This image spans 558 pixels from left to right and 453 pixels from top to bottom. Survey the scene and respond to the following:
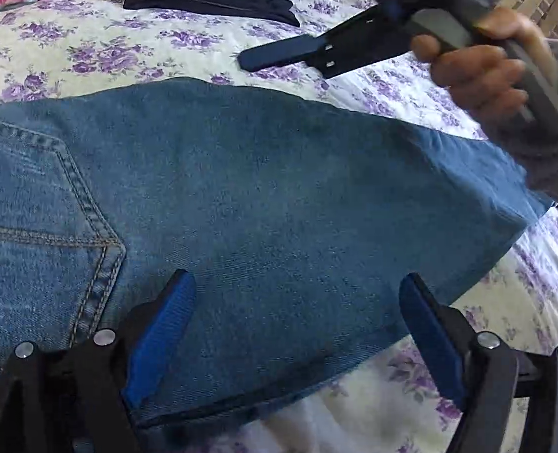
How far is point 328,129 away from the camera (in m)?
0.20

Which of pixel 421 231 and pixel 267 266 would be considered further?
pixel 421 231

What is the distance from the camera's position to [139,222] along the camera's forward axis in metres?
0.13

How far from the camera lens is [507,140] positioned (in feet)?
0.43

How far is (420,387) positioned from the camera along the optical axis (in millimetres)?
122

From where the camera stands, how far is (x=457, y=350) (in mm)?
66

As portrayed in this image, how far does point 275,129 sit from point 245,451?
17.5 centimetres

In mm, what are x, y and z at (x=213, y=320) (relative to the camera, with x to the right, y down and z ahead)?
(-26, 37, 116)

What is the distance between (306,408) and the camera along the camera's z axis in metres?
0.11

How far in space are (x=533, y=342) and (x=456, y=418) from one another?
100 millimetres

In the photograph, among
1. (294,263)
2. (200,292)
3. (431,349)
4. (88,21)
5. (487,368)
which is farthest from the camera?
(88,21)

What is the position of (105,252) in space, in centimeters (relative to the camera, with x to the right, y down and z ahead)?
(-7.2, 1.2, 11.4)

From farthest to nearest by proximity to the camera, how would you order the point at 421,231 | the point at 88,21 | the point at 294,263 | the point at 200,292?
the point at 88,21 > the point at 421,231 > the point at 294,263 > the point at 200,292

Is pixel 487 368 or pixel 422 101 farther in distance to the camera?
pixel 422 101

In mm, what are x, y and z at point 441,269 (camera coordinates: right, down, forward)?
(97, 28, 167)

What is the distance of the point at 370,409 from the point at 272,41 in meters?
0.36

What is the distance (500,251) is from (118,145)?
27.2 cm

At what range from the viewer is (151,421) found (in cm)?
8.5

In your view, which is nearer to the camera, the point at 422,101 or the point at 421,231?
the point at 421,231

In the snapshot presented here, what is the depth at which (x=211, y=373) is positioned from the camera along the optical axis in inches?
4.04

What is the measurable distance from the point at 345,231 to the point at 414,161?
103 millimetres

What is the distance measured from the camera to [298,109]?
8.04 inches

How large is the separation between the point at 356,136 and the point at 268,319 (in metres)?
0.15
